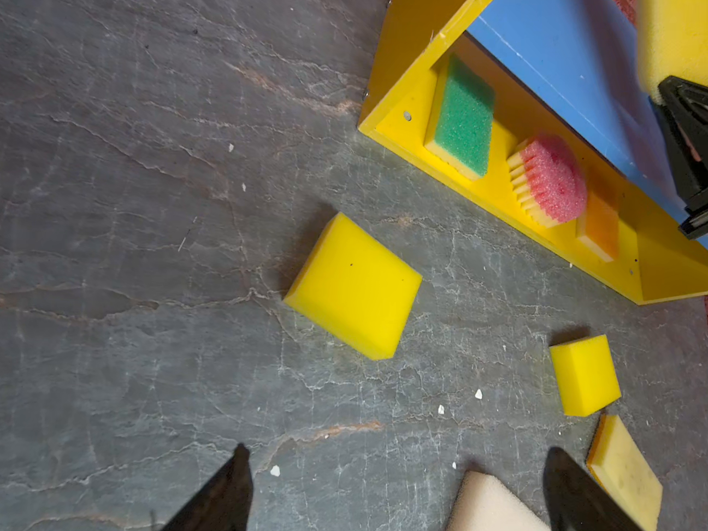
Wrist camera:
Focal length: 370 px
If this were one lens of a stereo pair, which would show the larger disparity between left and right images: the yellow sponge at 353,291 or the pink round sponge at 549,186? Format: JSON
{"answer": "the yellow sponge"}
Trimming one side off the image so that the green sponge at 462,108 stays in, which side goes, the right or left? Format: JSON
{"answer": "left"}
If you had to point to where the pink round sponge at 549,186 is, would you point right or left of centre? Format: JSON
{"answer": "right"}
Would a camera move just long enough to touch the yellow sponge at 353,291 be too short to touch the pink round sponge at 549,186? Format: JSON
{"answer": "yes"}
If the yellow sponge at 353,291 and the pink round sponge at 549,186 swapped places, which one would move rightward in the picture, the yellow sponge at 353,291 or the pink round sponge at 549,186? Format: JSON
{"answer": "the yellow sponge"}
Sliding the yellow sponge at 353,291 straight sideways in the image until it meets the green sponge at 462,108, which direction would it travel: left or right? Format: JSON
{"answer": "right"}
